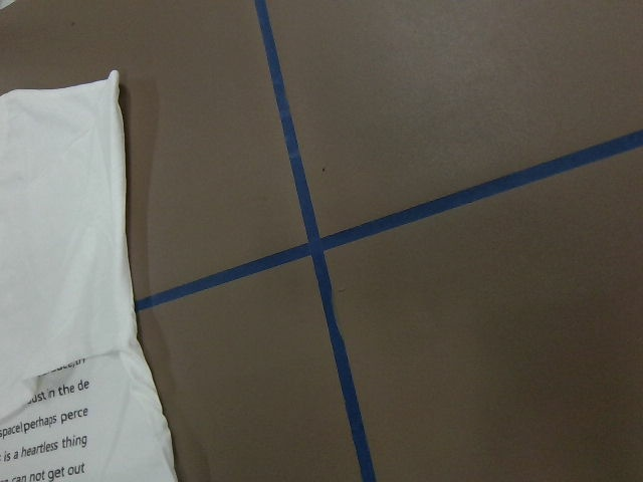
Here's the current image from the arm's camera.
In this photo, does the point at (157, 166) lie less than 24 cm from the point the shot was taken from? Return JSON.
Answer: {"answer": false}
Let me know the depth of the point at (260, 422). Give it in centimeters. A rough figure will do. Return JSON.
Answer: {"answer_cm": 35}
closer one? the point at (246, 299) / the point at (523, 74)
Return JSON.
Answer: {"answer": "point at (523, 74)"}
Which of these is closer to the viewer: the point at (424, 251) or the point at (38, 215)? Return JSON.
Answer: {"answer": "point at (424, 251)"}
